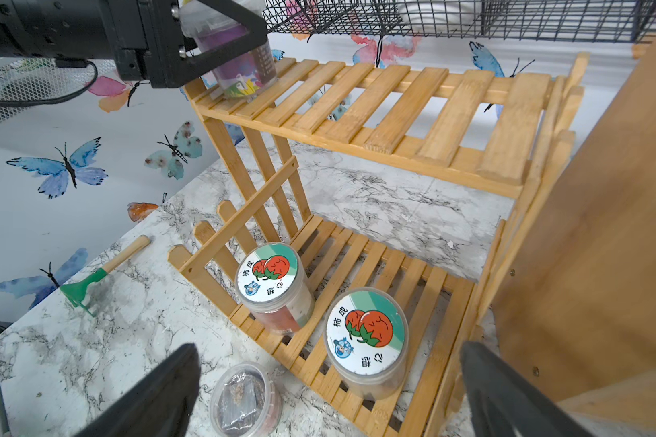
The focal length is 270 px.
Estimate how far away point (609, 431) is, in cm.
26.4
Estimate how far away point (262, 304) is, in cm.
30.4
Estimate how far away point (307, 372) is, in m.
0.330
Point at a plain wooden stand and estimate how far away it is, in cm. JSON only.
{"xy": [521, 162], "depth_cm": 13.3}
